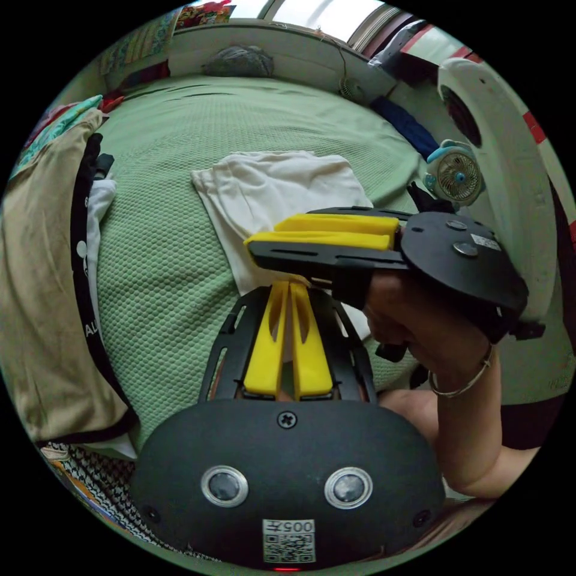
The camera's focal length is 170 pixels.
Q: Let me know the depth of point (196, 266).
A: The camera is 15.6 cm from point (196, 266).
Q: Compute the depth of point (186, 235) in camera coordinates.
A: Around 15.6 cm.
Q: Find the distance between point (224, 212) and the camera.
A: Approximately 16.9 cm.
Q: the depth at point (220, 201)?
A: Close to 17.1 cm.
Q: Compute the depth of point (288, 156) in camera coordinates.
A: Close to 20.9 cm.
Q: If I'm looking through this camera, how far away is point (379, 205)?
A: It's about 26.7 cm away.
